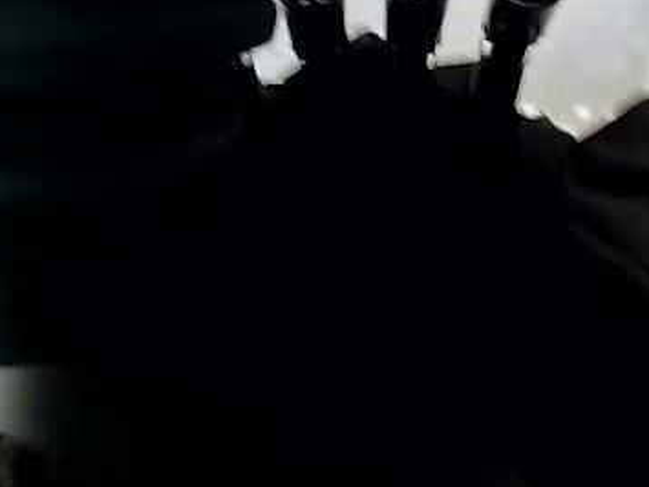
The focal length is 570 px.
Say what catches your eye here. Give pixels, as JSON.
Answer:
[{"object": "black garment", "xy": [412, 339]}]

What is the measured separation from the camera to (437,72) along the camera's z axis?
118 mm

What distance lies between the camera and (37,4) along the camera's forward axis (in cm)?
4.1

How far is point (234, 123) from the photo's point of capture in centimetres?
5.7

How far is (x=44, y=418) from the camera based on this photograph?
0.057 m

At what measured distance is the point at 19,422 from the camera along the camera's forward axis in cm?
5.7

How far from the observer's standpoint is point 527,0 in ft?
0.290

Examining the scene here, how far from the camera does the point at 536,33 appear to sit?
0.348 feet

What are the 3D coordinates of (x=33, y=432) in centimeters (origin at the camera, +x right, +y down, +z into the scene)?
(-2.8, 1.8, 5.7)

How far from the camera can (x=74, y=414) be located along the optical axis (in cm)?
5.7

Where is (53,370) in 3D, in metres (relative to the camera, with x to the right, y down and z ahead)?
(-0.026, 0.012, 0.057)
